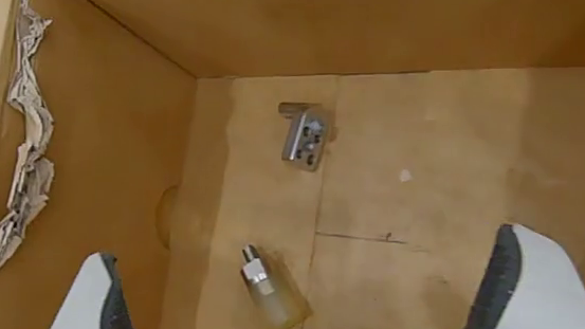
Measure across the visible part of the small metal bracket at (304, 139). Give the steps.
Actual span ≈ 4.1 cm
Edge pixels: (304, 104), (304, 169)
Span in pixels = 169 − 104 = 65 px
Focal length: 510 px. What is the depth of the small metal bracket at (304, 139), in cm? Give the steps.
Depth = focal length × actual span / span in pixels = 510 × 4.1 / 65 = 32.2 cm
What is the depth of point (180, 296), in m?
0.36
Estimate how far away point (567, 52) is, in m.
0.26
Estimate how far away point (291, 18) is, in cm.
26.8
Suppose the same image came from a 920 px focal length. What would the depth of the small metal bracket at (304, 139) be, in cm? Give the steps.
Depth = focal length × actual span / span in pixels = 920 × 4.1 / 65 = 58.0 cm
